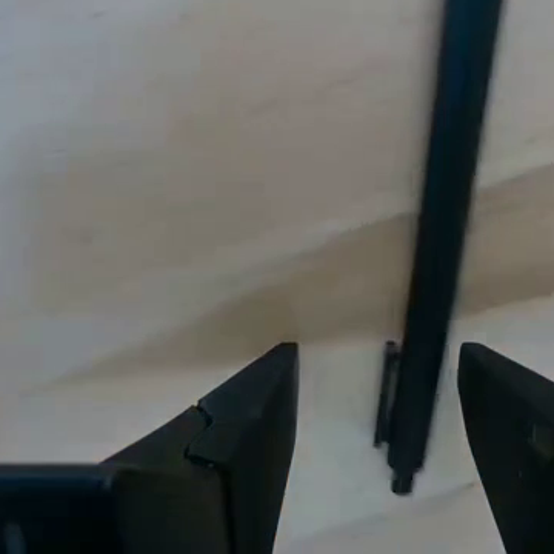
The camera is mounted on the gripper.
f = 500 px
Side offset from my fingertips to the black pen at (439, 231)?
0.4in right
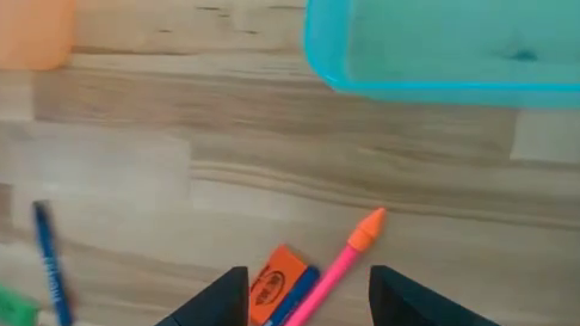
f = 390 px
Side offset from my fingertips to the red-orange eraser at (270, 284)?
0.6in left
